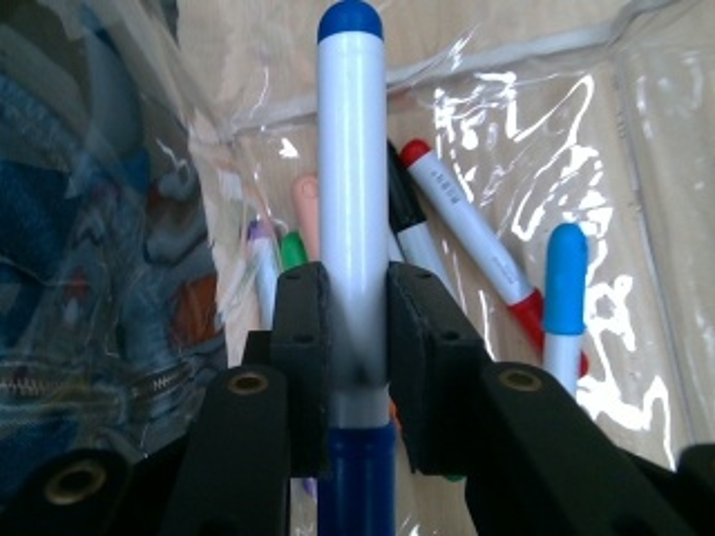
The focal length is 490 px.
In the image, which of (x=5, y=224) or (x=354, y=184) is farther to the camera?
(x=5, y=224)

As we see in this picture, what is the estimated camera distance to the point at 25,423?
0.579 feet

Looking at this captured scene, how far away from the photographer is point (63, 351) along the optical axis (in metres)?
0.202

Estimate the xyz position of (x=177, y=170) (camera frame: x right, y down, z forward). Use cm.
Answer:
(-9.3, -5.0, 24.3)

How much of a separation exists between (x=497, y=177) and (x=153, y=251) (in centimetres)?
18.3

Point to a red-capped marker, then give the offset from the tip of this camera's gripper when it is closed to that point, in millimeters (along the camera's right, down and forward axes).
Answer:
(465, 231), offset (52, -24, 119)

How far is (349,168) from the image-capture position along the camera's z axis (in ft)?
0.363

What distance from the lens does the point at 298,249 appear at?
0.230m

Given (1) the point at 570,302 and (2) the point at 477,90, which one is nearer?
(1) the point at 570,302

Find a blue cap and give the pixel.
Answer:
[351,18]

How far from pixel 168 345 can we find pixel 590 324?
0.214 meters

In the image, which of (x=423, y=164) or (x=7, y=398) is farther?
(x=423, y=164)

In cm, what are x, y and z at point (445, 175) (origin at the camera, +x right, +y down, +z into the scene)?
(4.1, -4.3, 23.2)

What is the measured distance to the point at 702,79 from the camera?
25.1 cm

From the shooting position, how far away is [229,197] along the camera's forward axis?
0.240 m

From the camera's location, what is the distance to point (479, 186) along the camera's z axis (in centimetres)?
24.6

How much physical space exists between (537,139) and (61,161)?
259 millimetres

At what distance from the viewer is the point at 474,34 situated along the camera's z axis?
0.810 ft
